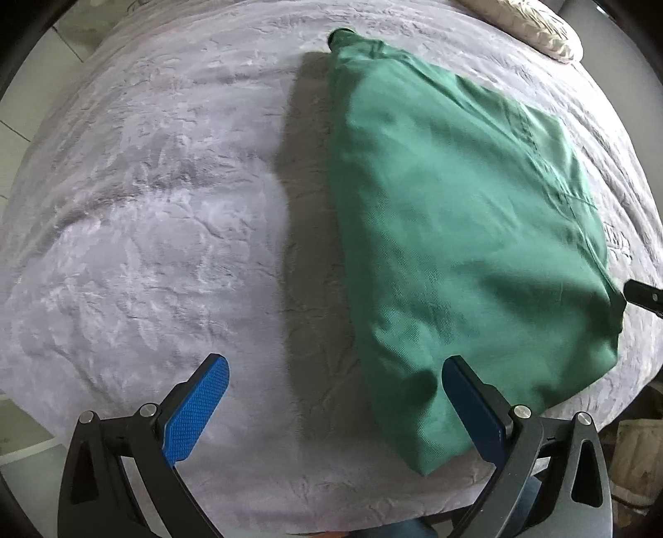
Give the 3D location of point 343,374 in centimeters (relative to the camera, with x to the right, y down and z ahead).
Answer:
(0.7, 6.2, 16.3)

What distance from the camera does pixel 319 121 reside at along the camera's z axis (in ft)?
0.658

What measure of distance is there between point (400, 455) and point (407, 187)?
0.146m

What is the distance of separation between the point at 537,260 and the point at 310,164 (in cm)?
18.3

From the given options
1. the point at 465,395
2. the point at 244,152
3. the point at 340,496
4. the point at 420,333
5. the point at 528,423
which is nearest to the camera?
the point at 528,423

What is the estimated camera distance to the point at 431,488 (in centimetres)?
14.6

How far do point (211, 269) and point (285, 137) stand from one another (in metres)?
0.130

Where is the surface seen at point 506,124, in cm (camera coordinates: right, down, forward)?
(15.1, -13.7, 15.3)

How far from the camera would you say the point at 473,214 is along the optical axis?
5.12 inches

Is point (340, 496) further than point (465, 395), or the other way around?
point (340, 496)

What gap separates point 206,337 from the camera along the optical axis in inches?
6.43

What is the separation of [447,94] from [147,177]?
0.277 meters

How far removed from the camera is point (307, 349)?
16.5 cm

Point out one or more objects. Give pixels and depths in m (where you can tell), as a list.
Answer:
- folded green garment (463, 231): 0.127 m
- grey embossed bedspread (165, 215): 0.178 m
- pillow (534, 25)

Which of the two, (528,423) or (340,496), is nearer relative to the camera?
(528,423)

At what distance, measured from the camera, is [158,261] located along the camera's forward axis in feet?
0.557

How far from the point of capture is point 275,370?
0.533 feet

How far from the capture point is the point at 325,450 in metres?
0.155
